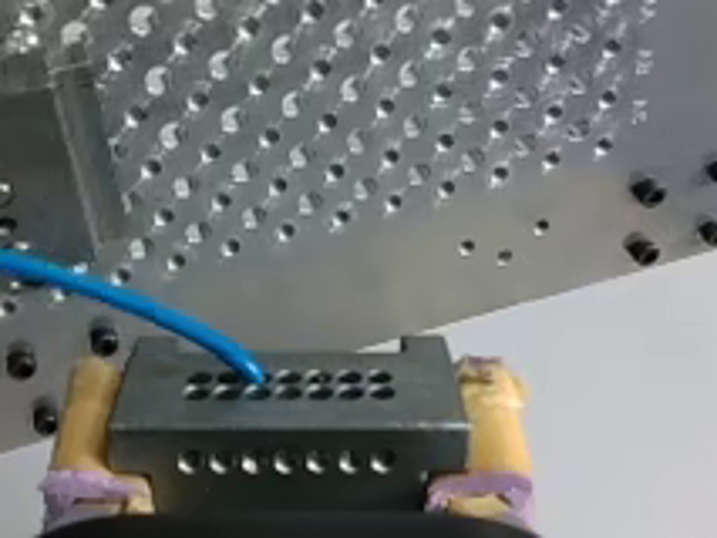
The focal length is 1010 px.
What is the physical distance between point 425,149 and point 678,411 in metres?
0.265

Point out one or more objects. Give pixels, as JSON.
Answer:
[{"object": "grey connector block", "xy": [284, 405]}]

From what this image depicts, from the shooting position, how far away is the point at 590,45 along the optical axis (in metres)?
0.356

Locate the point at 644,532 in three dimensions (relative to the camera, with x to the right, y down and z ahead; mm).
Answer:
(140, 130, 516)

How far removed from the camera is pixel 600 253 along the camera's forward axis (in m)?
0.419

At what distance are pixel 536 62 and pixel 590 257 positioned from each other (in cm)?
9.8

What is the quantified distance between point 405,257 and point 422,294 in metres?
0.021

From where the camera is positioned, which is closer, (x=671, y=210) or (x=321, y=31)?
(x=321, y=31)

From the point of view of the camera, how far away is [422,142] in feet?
1.176

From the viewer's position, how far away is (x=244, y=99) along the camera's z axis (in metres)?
0.326

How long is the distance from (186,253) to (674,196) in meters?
0.196

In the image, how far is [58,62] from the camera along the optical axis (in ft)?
0.926

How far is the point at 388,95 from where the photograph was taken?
1.122 feet

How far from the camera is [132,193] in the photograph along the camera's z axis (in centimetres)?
33.4

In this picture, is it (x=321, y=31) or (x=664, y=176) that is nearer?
(x=321, y=31)

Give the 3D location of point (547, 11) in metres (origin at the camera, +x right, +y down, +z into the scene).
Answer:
(0.063, -0.086, 0.343)

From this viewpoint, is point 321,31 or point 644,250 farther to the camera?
point 644,250

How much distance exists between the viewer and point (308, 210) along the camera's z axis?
362mm
